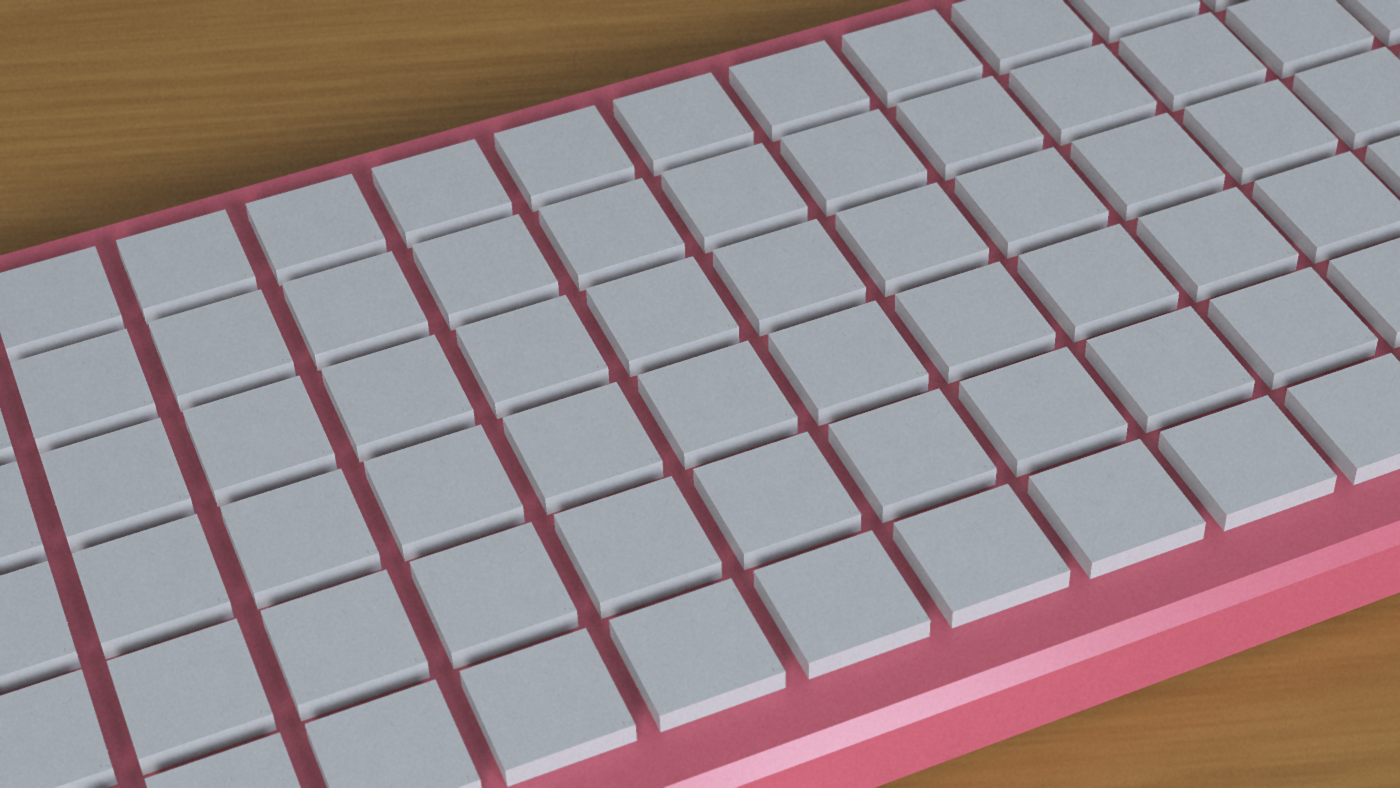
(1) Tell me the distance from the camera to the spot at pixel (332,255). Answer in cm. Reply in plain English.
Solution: The distance between the lens and the spot at pixel (332,255) is 34 cm.
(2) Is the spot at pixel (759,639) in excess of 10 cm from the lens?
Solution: yes
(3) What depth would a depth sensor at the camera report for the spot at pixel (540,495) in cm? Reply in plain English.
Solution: The z-distance from the camera to the spot at pixel (540,495) is 31 cm.
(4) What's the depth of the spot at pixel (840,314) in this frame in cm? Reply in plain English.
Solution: Along the camera's viewing axis, the spot at pixel (840,314) is 33 cm out.
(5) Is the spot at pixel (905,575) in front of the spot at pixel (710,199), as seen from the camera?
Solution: yes
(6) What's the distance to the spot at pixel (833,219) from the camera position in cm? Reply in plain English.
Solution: Looking through the camera, the spot at pixel (833,219) is about 35 cm away.
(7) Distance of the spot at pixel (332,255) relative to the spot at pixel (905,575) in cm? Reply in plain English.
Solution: The real-world distance between the spot at pixel (905,575) and the spot at pixel (332,255) is approximately 10 cm.
